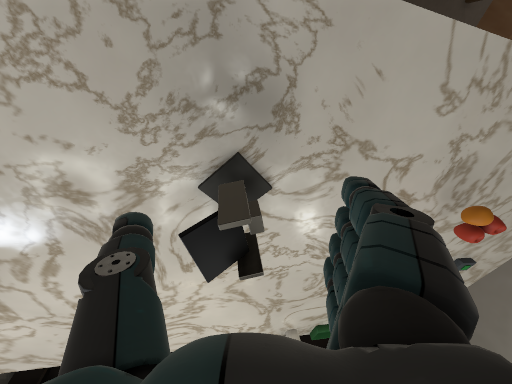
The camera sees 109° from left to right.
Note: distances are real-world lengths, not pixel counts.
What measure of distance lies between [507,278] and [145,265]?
3.129 metres

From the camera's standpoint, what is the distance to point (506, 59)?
410mm

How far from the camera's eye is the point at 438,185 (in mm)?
615

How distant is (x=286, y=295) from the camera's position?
909 millimetres

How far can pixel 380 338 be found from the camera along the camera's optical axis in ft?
0.127

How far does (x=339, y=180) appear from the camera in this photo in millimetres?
538

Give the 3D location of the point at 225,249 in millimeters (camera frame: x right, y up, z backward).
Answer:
(-58, -110, -354)

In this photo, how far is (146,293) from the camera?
8.8 cm

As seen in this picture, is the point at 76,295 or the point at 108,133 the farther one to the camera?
the point at 76,295

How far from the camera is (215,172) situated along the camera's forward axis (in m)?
0.451

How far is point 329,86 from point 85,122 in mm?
493

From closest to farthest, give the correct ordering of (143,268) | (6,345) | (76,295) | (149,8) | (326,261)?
1. (143,268)
2. (326,261)
3. (149,8)
4. (76,295)
5. (6,345)

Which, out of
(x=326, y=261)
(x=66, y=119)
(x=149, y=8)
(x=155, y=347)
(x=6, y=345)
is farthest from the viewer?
(x=6, y=345)

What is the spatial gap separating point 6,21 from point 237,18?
33.8cm

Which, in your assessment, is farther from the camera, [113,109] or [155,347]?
[113,109]

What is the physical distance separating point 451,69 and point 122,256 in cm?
66.1

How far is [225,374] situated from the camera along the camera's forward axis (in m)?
0.024

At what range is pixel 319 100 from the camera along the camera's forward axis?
0.400m

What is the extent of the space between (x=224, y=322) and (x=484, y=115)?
1.278 meters

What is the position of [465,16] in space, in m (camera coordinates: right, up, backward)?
(1.273, 1.067, -1.123)

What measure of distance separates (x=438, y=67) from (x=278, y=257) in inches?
26.86

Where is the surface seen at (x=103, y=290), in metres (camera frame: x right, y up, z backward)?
(-0.069, -0.045, -0.084)

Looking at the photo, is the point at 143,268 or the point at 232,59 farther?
the point at 232,59
